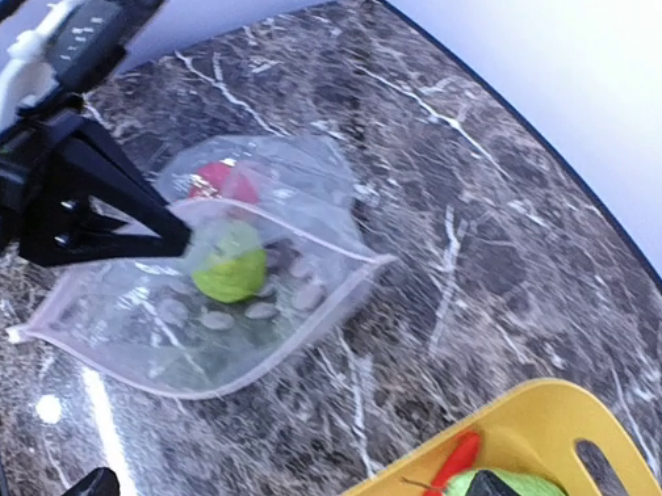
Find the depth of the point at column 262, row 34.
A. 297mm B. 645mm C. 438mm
B.
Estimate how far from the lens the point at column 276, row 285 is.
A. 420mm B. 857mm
A.
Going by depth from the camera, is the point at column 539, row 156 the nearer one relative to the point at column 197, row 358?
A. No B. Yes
A.
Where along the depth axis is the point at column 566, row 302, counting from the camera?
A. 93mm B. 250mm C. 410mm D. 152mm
C.
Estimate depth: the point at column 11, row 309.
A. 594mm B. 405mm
B.
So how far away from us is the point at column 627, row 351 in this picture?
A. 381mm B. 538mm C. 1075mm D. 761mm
A.
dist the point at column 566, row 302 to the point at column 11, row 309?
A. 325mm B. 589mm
B.
